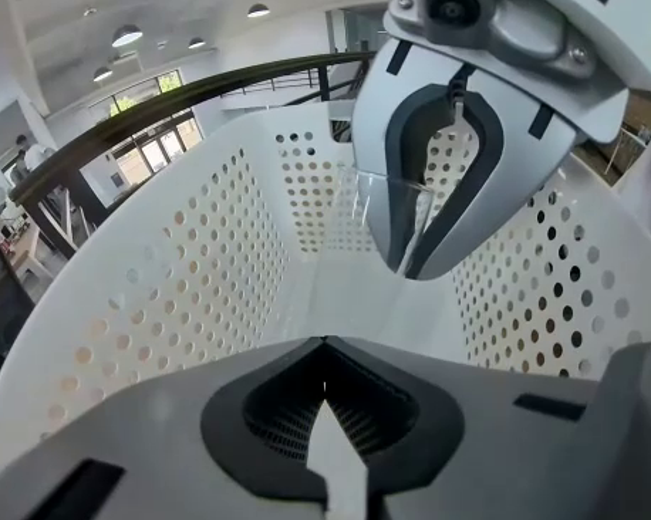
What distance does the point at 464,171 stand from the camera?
0.592ft

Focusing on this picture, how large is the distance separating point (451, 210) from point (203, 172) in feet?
0.521

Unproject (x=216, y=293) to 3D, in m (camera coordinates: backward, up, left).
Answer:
(-0.159, -0.028, 0.085)

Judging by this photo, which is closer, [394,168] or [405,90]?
[405,90]

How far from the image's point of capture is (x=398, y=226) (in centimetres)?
10.1

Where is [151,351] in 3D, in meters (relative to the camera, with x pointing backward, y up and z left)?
(-0.101, -0.056, 0.100)

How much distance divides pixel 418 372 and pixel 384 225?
6.6 cm

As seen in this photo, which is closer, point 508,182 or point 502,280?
point 508,182

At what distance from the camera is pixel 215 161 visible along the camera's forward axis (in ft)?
0.477

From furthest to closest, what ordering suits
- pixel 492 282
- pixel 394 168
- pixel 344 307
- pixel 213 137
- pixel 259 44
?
pixel 259 44
pixel 492 282
pixel 213 137
pixel 344 307
pixel 394 168

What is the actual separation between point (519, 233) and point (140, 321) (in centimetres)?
26.1

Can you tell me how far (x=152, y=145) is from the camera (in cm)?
434.2

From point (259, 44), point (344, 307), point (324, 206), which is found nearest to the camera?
point (344, 307)

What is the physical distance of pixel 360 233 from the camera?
4.24 inches

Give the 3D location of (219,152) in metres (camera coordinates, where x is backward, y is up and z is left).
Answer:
(-0.149, 0.085, 0.086)

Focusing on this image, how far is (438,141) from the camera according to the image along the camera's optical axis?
16.4cm

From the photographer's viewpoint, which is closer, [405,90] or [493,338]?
[405,90]

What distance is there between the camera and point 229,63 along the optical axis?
13.699ft

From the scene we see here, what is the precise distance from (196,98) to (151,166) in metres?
6.041

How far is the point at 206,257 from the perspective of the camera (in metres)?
0.147

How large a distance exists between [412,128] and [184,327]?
17.8 cm

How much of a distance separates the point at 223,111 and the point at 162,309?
6.660 meters

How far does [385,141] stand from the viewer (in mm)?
89
